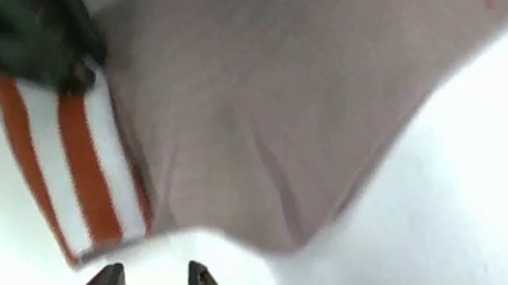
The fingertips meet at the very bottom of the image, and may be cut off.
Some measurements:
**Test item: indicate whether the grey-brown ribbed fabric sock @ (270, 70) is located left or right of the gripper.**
Right.

